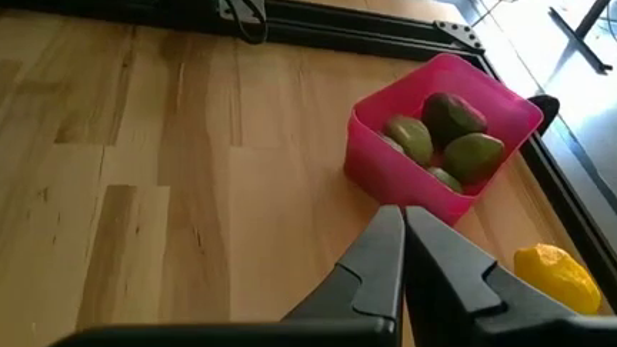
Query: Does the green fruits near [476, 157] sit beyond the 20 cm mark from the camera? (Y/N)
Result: Y
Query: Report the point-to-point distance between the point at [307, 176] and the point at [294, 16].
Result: About 25.2 cm.
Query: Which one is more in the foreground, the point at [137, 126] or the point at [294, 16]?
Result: The closer one is the point at [137, 126].
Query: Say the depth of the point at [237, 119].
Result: The depth is 44.0 cm.
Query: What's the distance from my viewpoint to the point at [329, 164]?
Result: About 42.6 cm from the camera.
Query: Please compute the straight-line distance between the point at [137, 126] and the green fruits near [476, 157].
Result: Just about 29.3 cm.
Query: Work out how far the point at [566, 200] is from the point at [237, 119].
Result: Approximately 32.8 cm.
